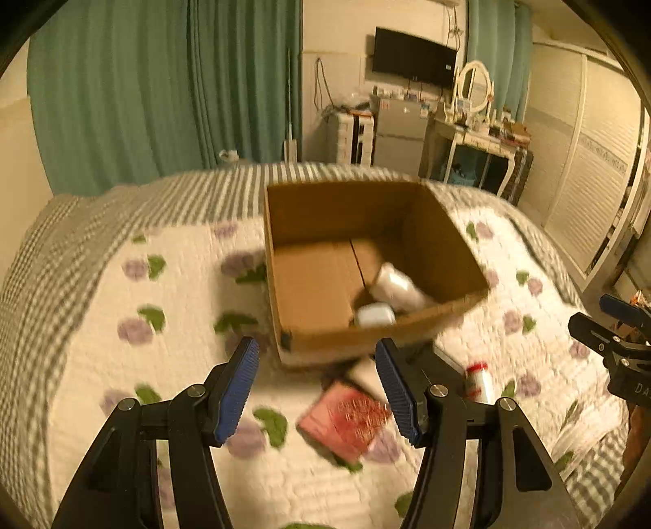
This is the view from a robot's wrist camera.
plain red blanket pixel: not in the image
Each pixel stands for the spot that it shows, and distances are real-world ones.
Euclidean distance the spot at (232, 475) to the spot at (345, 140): 1787 millimeters
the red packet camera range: 206 millimeters
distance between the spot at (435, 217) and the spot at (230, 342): 293 millimeters
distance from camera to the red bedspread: not found
